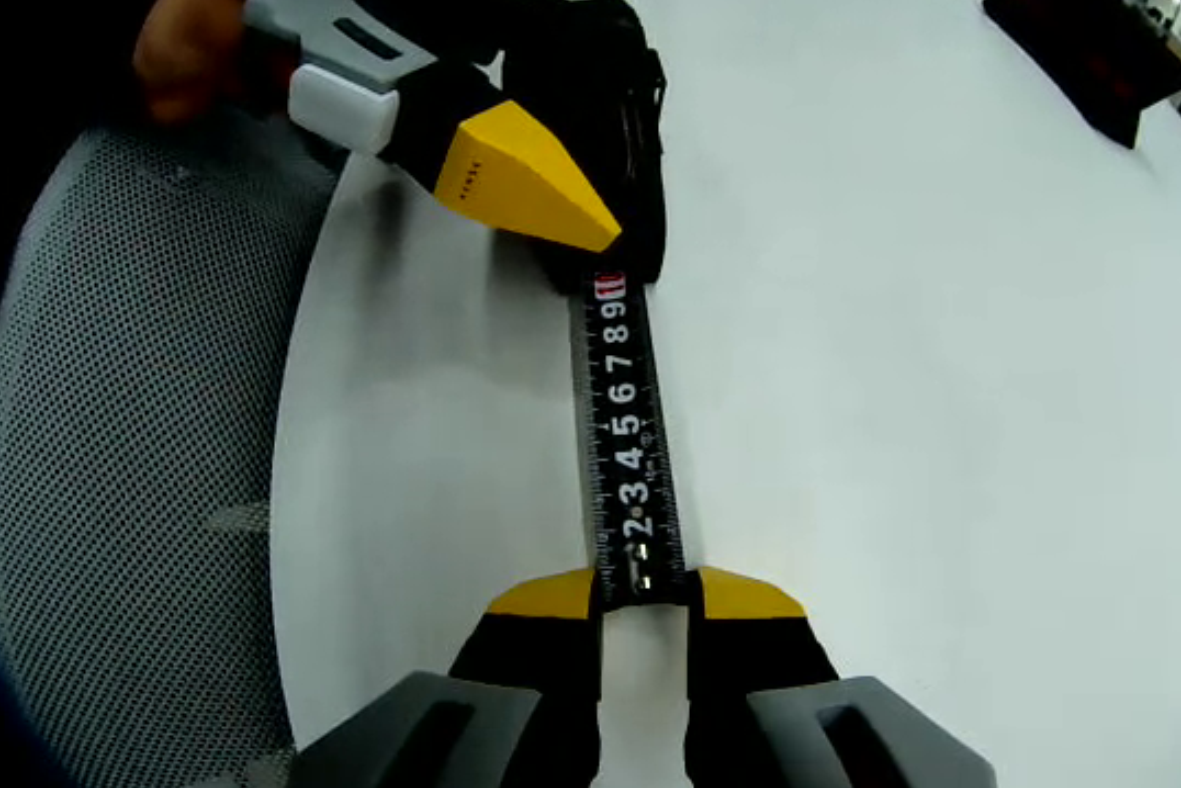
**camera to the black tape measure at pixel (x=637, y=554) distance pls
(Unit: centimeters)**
10.8 cm

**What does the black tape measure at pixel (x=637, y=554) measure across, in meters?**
0.023 m

